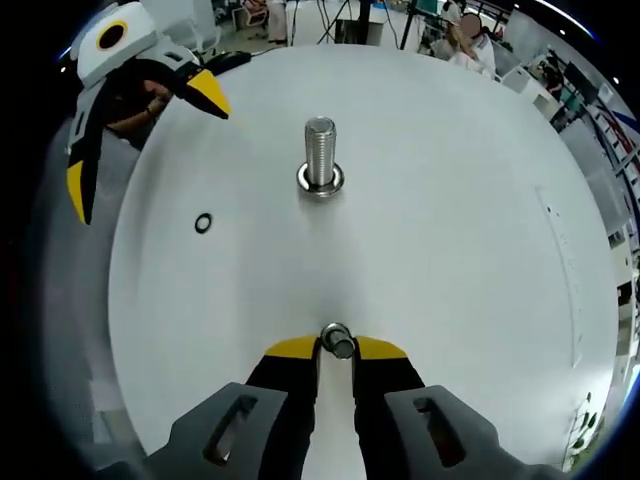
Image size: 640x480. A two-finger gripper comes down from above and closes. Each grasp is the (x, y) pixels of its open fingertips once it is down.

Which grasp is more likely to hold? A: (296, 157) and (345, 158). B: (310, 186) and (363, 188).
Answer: A

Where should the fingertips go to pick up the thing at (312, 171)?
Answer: [[282, 147], [363, 173]]

